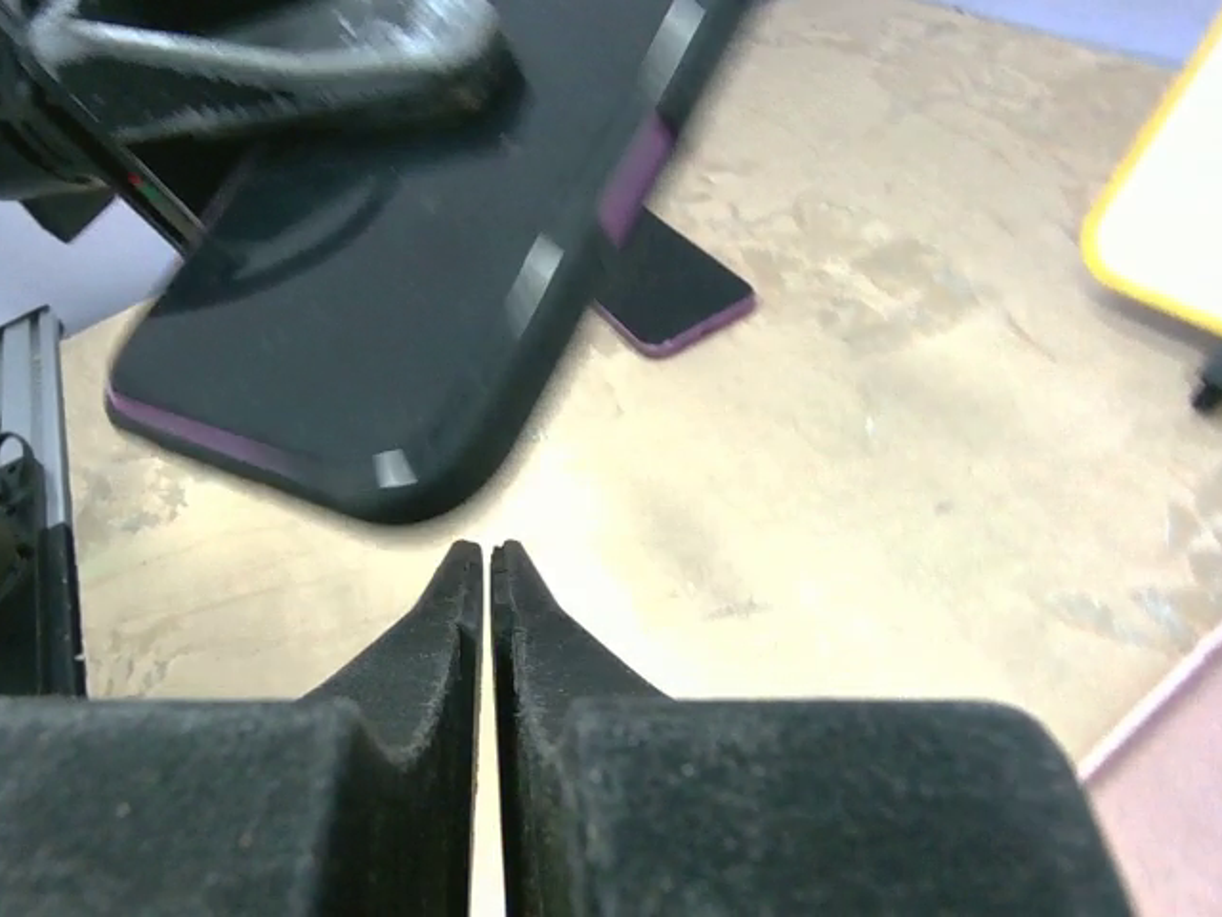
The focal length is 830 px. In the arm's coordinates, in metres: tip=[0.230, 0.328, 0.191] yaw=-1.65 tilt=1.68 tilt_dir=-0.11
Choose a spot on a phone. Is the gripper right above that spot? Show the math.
Phone: at (678, 295)
Where the gripper would land: (485, 556)
Gap right in the image ~ 0.066 m
Gap up in the image ~ 0.297 m
Image right, in the arm's axes = (cos(yaw), sin(yaw)) = (cos(-1.65), sin(-1.65)) = (-0.079, -0.997)
Image up, in the arm's axes = (-sin(yaw), cos(yaw)) = (0.997, -0.079)
Move = gap right * image right + gap up * image up = 0.066 * (-0.079, -0.997) + 0.297 * (0.997, -0.079) = (0.291, -0.089) m
New position = tip + move = (0.230, 0.328) + (0.291, -0.089) = (0.521, 0.239) m
Length of the move = sqrt(0.291**2 + (-0.089)**2) = 0.304 m
Lined up (within 0.02 m)? 0.304 >= 0.02, so no
